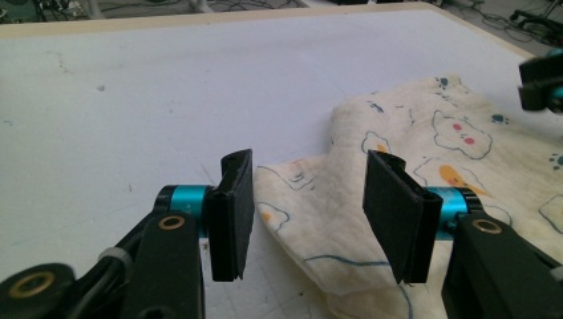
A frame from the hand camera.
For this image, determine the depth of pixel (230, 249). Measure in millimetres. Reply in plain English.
Measured from the camera, pixel (230, 249) is 73 millimetres away.
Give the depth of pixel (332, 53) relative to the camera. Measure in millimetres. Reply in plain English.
Along the camera's viewing axis, pixel (332, 53) is 315 millimetres out.
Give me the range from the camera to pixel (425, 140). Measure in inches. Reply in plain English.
Looking through the camera, pixel (425, 140) is about 8.9 inches away.
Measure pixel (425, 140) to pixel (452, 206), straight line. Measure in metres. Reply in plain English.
The straight-line distance between pixel (425, 140) and pixel (452, 206) is 0.167 metres.
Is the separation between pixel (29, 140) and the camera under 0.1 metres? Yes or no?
no
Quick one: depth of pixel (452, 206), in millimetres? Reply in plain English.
Measured from the camera, pixel (452, 206) is 77 millimetres away.
